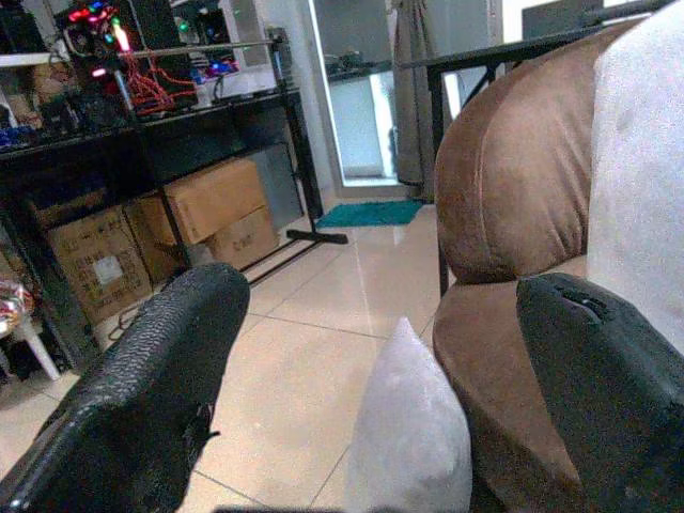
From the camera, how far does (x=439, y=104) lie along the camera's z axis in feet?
3.581

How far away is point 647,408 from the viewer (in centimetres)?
6.2

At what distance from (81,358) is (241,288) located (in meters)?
1.531

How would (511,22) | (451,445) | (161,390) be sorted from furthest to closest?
(511,22), (451,445), (161,390)

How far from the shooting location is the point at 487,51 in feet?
3.087

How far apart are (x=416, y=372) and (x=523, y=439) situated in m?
0.143

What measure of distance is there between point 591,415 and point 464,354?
50.7 cm

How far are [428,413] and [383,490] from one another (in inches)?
3.77

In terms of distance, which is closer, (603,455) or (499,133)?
(603,455)

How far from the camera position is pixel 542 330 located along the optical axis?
9.1cm

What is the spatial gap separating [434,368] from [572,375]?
0.498 meters

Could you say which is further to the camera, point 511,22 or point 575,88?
point 511,22

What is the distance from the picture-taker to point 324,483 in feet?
2.790

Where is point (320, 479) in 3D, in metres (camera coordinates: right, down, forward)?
(-0.060, 0.438, 0.862)

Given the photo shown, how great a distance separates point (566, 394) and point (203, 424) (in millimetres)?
67

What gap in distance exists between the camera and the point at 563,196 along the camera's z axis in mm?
692

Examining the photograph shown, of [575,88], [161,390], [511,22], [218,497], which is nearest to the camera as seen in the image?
[161,390]

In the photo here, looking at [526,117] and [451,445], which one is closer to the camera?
[451,445]

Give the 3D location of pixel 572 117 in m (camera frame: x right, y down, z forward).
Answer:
(0.355, -0.229, 0.690)

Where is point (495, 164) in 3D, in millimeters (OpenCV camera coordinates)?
(216, -142, 644)

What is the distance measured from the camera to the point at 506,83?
71.5 centimetres

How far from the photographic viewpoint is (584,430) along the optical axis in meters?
0.077

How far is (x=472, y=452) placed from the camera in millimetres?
544
